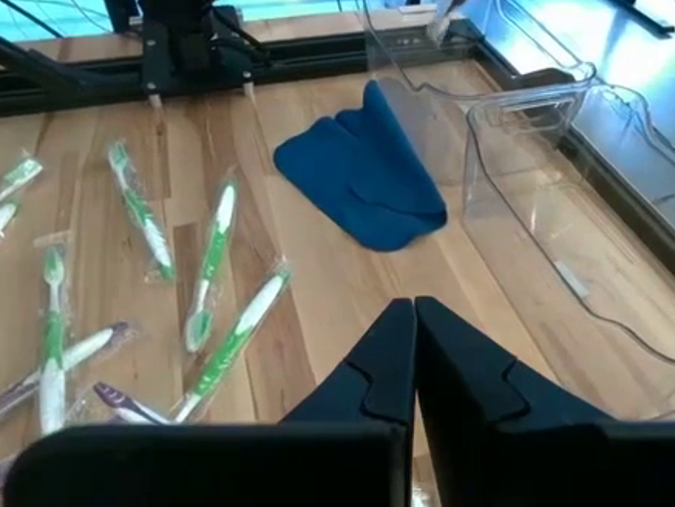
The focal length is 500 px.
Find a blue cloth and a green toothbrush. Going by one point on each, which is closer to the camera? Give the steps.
Blue cloth: at (351, 164), depth: about 50.8 cm
Green toothbrush: at (200, 319), depth: about 37.0 cm
Comparison: 37.0 < 50.8
Answer: green toothbrush
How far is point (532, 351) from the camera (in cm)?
37.0
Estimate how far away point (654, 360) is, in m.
0.369
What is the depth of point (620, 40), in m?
2.867
